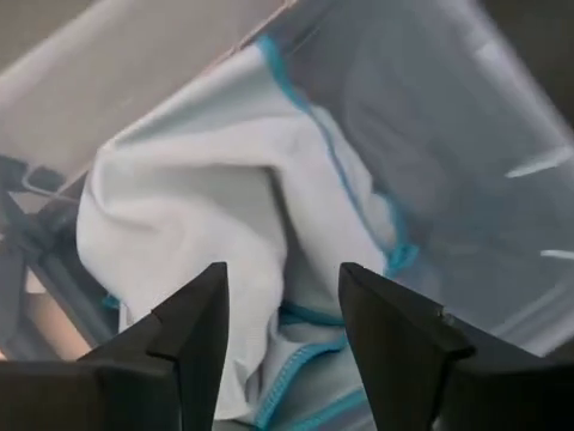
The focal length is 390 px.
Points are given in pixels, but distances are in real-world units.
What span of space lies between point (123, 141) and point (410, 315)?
0.14 meters

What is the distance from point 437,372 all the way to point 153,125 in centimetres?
14.4

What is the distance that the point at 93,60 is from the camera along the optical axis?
0.14 metres

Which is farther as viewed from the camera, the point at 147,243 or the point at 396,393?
the point at 147,243

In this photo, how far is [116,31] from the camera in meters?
0.14

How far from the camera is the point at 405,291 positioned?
8.8cm

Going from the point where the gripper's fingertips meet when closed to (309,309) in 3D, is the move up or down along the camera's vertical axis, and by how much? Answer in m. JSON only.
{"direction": "down", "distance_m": 0.028}

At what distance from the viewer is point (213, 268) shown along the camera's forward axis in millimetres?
99

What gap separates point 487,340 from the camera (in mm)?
67

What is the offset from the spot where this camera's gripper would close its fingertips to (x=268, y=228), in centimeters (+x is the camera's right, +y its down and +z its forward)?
(-0.9, -1.4, 7.0)

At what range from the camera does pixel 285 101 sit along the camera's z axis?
17.9cm

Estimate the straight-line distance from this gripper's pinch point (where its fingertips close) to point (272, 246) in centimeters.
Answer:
6.7

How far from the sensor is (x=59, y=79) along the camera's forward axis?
0.452 feet

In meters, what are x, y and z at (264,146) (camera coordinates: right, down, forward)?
(-0.010, -0.031, 0.174)

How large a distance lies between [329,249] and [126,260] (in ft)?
0.32

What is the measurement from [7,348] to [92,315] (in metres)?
0.07

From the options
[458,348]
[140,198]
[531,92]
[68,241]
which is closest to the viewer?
[458,348]

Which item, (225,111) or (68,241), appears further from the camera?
(68,241)

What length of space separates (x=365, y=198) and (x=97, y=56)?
167mm

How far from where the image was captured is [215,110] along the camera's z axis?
0.17 meters

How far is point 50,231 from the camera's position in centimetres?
26.1

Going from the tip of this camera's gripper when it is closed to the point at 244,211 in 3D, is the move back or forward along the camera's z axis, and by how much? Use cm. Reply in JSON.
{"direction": "forward", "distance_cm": 6.9}

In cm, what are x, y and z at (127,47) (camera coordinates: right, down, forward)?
(-6.4, -6.7, 15.0)

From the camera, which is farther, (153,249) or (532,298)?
(153,249)

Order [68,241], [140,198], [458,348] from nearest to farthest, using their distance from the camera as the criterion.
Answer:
[458,348], [140,198], [68,241]

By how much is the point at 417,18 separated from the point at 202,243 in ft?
0.42

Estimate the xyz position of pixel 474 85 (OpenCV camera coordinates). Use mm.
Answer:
(69, -49, 151)
